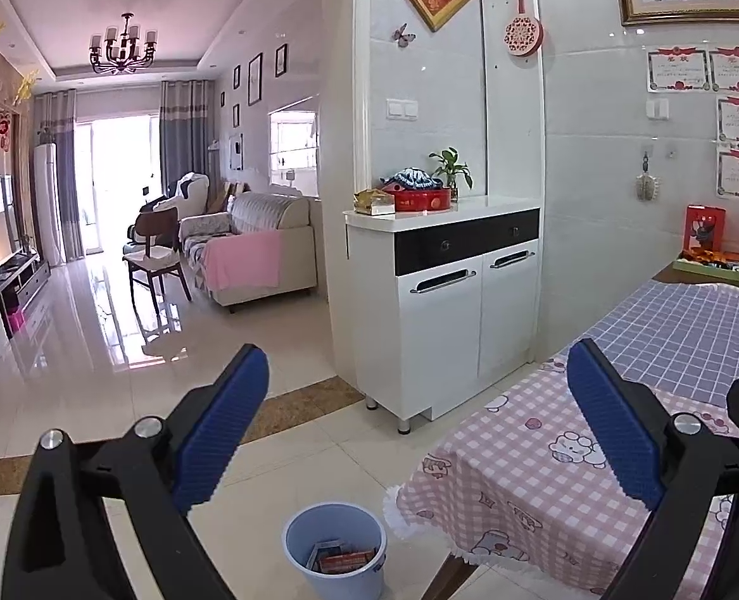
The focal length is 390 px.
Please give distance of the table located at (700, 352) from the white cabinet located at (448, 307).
3 ft
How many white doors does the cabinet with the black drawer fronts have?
Two doors
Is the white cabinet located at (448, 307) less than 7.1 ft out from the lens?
Yes
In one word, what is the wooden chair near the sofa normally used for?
Sitting
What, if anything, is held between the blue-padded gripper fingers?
Nothing
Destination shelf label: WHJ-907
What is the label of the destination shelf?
The destination shelf label is WHJ-907.
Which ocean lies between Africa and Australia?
The Indian Ocean lies between Africa and Australia.
